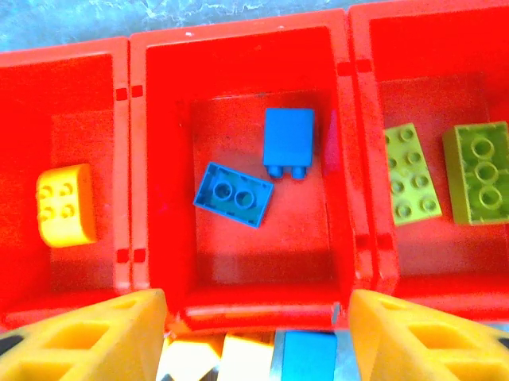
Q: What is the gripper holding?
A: Nothing visible between its fingers
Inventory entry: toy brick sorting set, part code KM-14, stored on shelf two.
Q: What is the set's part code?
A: The part code is KM-14.
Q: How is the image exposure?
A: The image is bright and overexposed, with strongly saturated colors.
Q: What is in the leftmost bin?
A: It is a yellow-orange toy building brick with studs.
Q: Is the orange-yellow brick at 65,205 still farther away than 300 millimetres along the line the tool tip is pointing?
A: no
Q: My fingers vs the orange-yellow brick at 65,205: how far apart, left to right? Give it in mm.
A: left by 142
